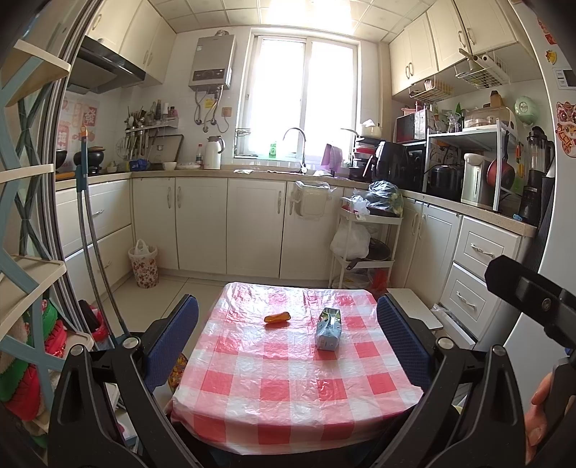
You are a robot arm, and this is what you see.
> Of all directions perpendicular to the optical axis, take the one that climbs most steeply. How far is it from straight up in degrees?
~15 deg.
